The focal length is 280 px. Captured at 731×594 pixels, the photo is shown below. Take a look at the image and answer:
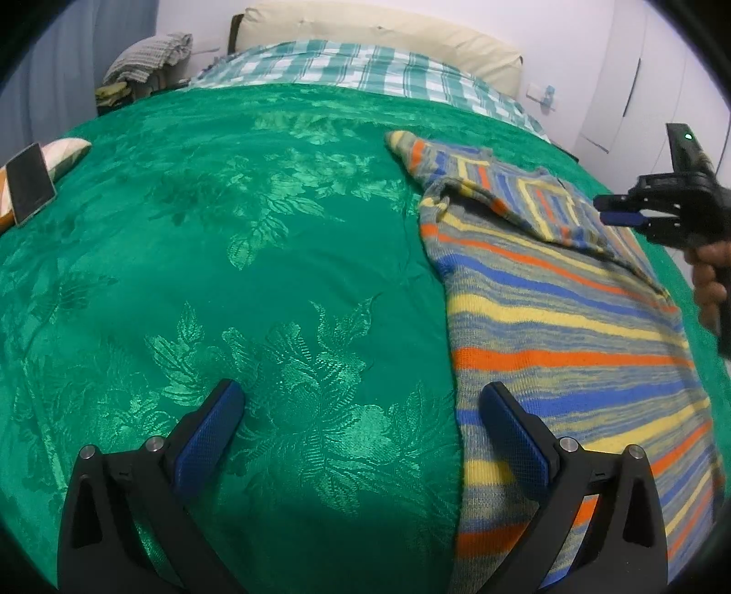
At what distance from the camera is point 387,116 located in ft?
1.342

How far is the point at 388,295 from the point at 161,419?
0.112m

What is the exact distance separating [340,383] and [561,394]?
10.3cm

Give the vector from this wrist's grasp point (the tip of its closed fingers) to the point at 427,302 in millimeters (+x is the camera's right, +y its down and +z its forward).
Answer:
(32, -35, 5)

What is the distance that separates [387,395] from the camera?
102 millimetres

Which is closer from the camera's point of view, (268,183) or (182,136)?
(268,183)

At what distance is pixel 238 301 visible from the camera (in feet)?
0.382

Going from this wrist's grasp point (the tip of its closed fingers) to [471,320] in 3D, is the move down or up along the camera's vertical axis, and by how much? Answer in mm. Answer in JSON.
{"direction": "up", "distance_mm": 27}

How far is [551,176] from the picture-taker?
301mm

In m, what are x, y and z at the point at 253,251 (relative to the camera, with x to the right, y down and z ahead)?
(-0.056, -0.027, 0.137)

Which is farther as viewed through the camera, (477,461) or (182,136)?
(182,136)

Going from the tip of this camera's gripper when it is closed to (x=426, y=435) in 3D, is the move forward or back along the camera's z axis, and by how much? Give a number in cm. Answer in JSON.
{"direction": "back", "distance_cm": 3.7}

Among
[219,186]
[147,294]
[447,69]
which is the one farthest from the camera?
[447,69]

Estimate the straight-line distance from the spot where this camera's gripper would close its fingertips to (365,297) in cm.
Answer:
3.7

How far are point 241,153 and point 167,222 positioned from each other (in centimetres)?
11.3

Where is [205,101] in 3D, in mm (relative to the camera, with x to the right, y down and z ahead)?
(-342, -439, 425)

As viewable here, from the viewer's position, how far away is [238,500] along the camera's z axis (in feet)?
0.220

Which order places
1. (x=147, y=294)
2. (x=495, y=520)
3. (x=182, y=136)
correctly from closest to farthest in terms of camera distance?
(x=495, y=520)
(x=147, y=294)
(x=182, y=136)

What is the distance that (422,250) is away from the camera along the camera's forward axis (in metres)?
0.159

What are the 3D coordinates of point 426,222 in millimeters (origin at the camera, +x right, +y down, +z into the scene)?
(39, -49, 165)

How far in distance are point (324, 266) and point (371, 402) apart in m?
0.071

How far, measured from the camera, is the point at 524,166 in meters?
0.337

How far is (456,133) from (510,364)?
16.01 inches

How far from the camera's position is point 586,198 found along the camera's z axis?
0.320 m

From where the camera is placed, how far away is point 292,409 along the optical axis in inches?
3.62

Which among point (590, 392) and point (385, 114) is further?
point (385, 114)

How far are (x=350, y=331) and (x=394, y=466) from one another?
5.7 centimetres
